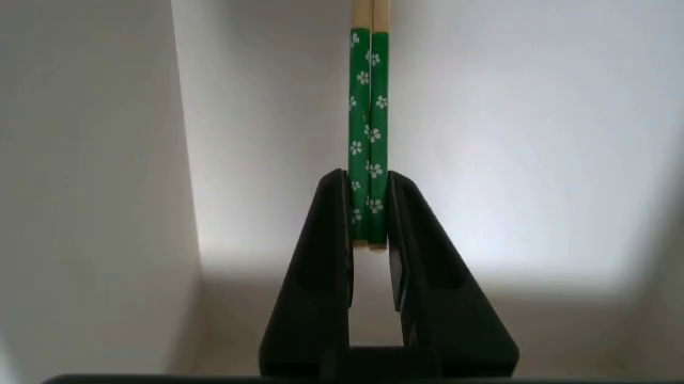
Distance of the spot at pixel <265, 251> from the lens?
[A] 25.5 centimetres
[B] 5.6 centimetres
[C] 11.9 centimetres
[A] 25.5 centimetres

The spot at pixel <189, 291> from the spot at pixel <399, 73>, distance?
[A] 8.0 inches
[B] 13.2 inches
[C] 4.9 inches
[A] 8.0 inches

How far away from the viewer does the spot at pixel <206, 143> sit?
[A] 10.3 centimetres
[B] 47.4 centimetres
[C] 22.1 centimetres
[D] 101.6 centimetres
[C] 22.1 centimetres

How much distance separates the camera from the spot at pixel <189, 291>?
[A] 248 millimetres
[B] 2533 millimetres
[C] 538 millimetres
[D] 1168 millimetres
[A] 248 millimetres

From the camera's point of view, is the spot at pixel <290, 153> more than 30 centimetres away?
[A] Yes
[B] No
[B] No

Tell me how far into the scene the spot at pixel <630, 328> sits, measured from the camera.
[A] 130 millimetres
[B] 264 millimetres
[B] 264 millimetres

